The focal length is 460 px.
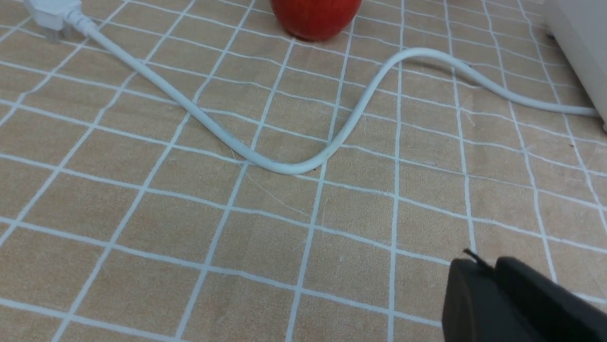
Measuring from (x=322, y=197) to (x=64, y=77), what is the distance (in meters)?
0.176

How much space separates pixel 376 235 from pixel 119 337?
136 millimetres

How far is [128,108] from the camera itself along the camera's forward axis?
27.9 cm

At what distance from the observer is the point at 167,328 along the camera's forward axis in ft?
0.634

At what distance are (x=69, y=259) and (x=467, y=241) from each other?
207 mm

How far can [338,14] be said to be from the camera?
1.181 feet

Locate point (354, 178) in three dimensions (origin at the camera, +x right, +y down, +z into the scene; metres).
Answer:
(0.031, 0.005, 0.281)

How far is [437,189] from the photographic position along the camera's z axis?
0.293m

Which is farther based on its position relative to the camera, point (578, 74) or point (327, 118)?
point (578, 74)

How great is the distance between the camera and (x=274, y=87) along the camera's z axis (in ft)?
1.079

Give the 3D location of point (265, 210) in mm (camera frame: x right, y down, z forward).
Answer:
(-21, 21, 248)

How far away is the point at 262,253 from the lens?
0.749 ft

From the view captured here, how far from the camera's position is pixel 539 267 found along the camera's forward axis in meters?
0.267

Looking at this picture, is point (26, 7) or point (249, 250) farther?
point (26, 7)

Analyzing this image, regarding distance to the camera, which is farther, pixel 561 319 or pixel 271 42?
pixel 271 42

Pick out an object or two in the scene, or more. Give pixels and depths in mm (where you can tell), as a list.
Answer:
- white cord [293,165]
- tablecloth [181,230]: 228 mm
- red apple [314,7]: 356 mm

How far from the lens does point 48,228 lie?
0.699 ft

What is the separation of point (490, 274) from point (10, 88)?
0.278 metres
